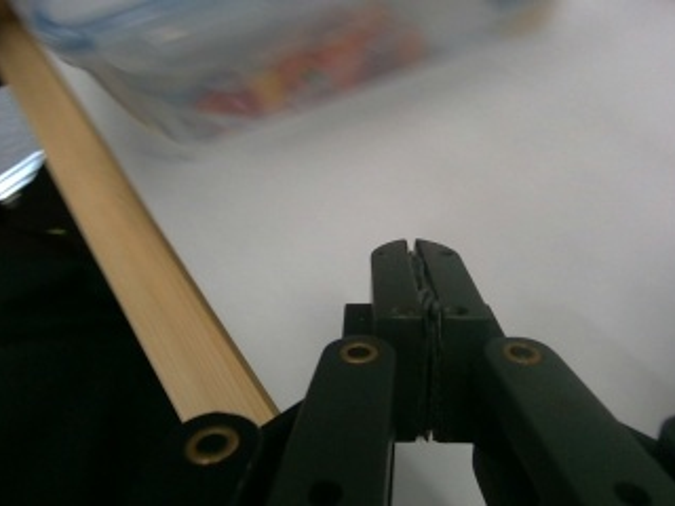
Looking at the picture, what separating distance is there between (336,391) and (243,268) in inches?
4.79

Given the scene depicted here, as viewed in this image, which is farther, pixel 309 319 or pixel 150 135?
pixel 150 135

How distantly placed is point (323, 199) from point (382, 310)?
0.11 m

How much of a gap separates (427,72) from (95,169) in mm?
156

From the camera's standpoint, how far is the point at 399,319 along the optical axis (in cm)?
7.7

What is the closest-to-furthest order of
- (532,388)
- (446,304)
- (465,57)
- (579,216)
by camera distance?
(532,388)
(446,304)
(579,216)
(465,57)

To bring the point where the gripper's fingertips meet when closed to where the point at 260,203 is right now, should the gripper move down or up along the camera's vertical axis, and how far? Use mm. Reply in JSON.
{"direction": "up", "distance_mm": 27}

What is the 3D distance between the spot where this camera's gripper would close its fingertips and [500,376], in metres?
0.05

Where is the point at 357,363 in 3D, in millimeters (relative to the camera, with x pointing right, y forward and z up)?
(3, 68, -16)

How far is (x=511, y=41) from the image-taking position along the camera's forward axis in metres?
0.20

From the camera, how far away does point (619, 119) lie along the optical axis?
0.17 m

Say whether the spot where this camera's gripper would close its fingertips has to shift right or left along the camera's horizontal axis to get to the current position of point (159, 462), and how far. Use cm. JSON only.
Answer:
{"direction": "left", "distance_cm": 3.7}

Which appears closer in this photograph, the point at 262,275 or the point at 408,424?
the point at 408,424

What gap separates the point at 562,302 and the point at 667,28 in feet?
0.45

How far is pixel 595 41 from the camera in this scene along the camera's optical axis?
0.19 meters

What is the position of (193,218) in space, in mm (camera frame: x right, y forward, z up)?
(-59, 193, 14)

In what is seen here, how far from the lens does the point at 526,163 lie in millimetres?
173

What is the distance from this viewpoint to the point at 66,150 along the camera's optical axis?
22.6 centimetres

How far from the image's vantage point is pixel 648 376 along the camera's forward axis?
135 mm

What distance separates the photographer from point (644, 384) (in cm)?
13.4

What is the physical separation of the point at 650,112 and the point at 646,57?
0.03 meters

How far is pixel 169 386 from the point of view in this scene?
0.542ft

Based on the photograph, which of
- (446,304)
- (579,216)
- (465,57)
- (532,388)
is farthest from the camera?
(465,57)

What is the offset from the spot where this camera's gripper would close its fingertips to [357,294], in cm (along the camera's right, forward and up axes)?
(-1.0, 5.4, -0.8)

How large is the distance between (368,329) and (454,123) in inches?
5.10

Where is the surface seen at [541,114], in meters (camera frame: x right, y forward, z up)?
(0.083, 0.181, 0.057)

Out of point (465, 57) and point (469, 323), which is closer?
point (469, 323)
